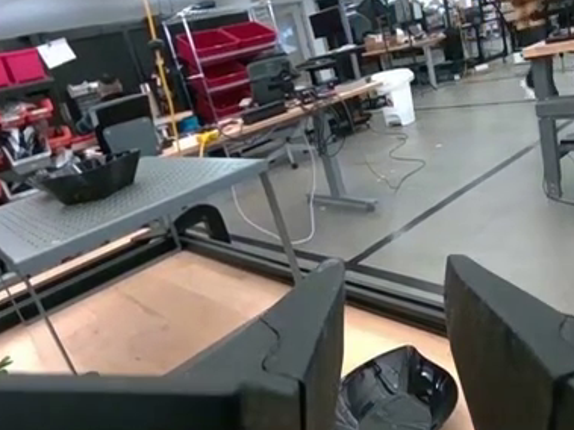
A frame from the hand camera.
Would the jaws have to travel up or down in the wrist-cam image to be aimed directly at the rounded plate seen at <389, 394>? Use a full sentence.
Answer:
Head down to aim at the rounded plate seen at <389, 394>.
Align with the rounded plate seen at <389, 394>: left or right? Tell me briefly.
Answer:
My answer: right.
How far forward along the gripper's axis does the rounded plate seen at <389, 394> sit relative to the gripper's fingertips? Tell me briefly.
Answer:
About 6 inches along the axis.
